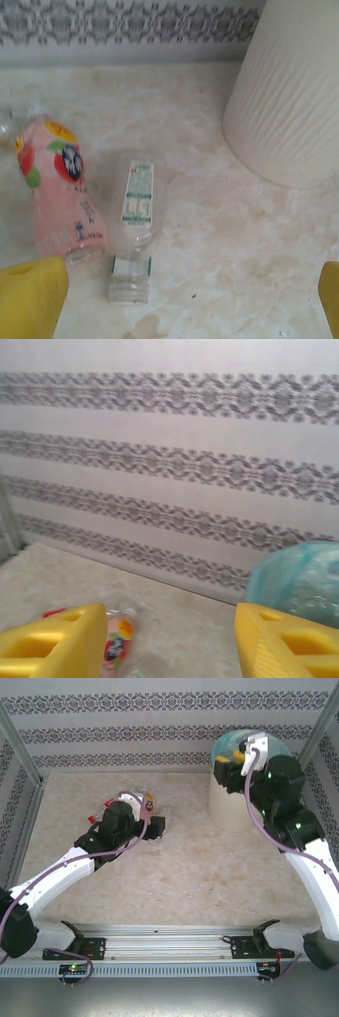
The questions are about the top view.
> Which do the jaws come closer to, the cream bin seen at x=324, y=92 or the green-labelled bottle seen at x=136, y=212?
green-labelled bottle
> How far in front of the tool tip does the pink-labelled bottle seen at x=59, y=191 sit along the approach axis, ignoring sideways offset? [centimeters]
17.2
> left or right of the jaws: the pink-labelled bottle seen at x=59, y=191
left
